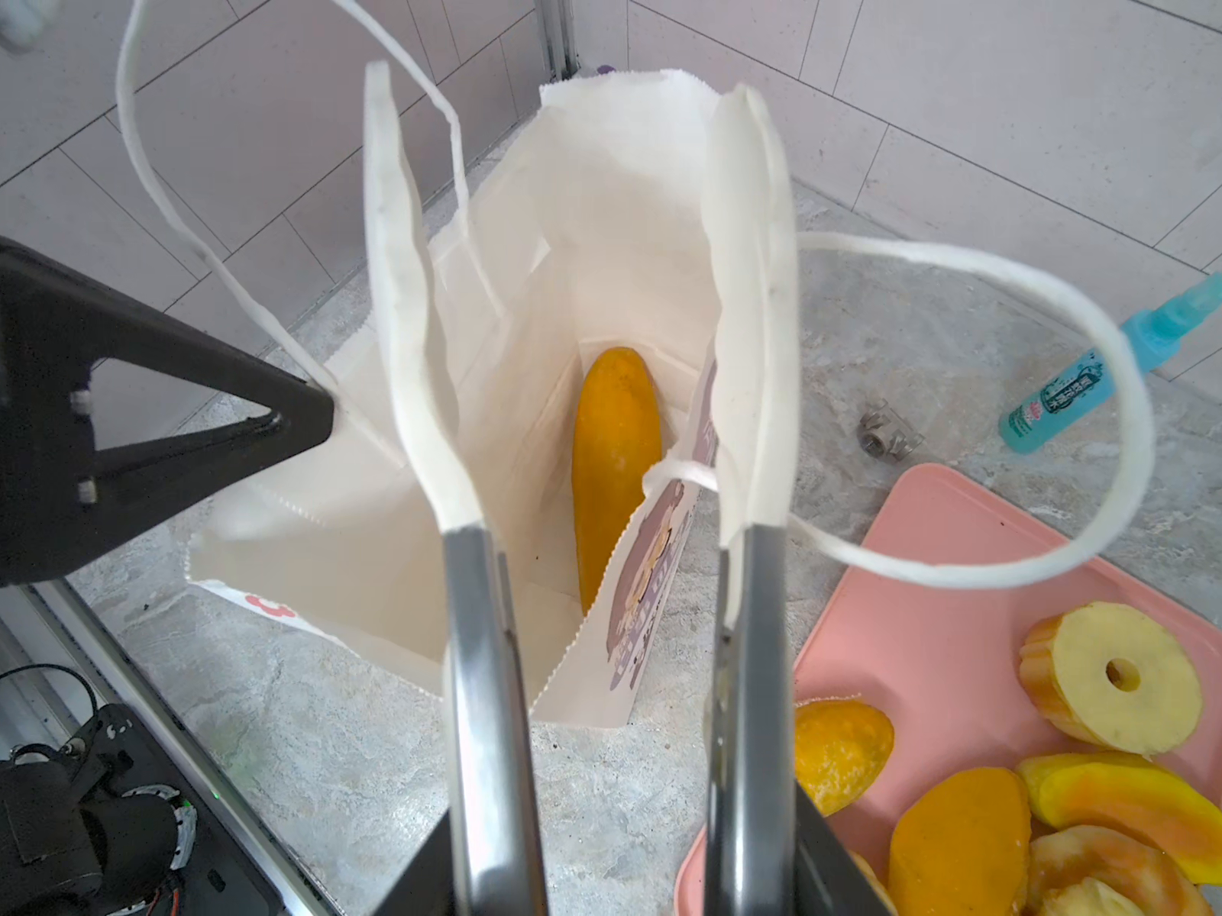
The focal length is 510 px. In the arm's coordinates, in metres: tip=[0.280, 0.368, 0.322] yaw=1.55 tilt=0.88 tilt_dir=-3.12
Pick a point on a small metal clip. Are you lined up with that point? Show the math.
Small metal clip: pixel (885, 433)
Where the gripper would land if lowered vertically: (645, 749)
Gap right in the image ≈ 0.203 m
Gap up in the image ≈ 0.220 m
Image right, in the arm's axes = (cos(yaw), sin(yaw)) = (cos(1.55), sin(1.55)) = (0.021, 1.000)
Image up, in the arm's axes = (-sin(yaw), cos(yaw)) = (-1.000, 0.021)
Move = gap right × image right + gap up × image up = 0.203 × (0.021, 1.000) + 0.220 × (-1.000, 0.021) = (-0.216, 0.208) m
New position = tip + move = (0.280, 0.368) + (-0.216, 0.208) = (0.064, 0.576) m
Distance to move = √((-0.216)² + 0.208²) = 0.300 m
Lined up (within 0.02 m)? 0.300 ≥ 0.02, so no
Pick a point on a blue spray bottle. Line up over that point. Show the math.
Blue spray bottle: pixel (1072, 387)
Where the gripper would land if lowered vertically: (645, 749)
Gap right in the image ≈ 0.314 m
Gap up in the image ≈ 0.223 m
Image right, in the arm's axes = (cos(yaw), sin(yaw)) = (cos(1.55), sin(1.55)) = (0.021, 1.000)
Image up, in the arm's axes = (-sin(yaw), cos(yaw)) = (-1.000, 0.021)
Move = gap right × image right + gap up × image up = 0.314 × (0.021, 1.000) + 0.223 × (-1.000, 0.021) = (-0.216, 0.319) m
New position = tip + move = (0.280, 0.368) + (-0.216, 0.319) = (0.064, 0.687) m
Distance to move = √((-0.216)² + 0.319²) = 0.385 m
Lined up before the move (within 0.02 m)? 0.385 ≥ 0.02, so no
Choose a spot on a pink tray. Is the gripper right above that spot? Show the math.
Pink tray: pixel (942, 654)
Where the gripper would land if lowered vertically: (645, 749)
Gap right in the image ≈ 0.224 m
Gap up in the image ≈ 0.059 m
Image right, in the arm's axes = (cos(yaw), sin(yaw)) = (cos(1.55), sin(1.55)) = (0.021, 1.000)
Image up, in the arm's axes = (-sin(yaw), cos(yaw)) = (-1.000, 0.021)
Move = gap right × image right + gap up × image up = 0.224 × (0.021, 1.000) + 0.059 × (-1.000, 0.021) = (-0.054, 0.225) m
New position = tip + move = (0.280, 0.368) + (-0.054, 0.225) = (0.226, 0.593) m
Distance to move = √((-0.054)² + 0.225²) = 0.231 m
Lined up (within 0.02 m)? 0.231 ≥ 0.02, so no
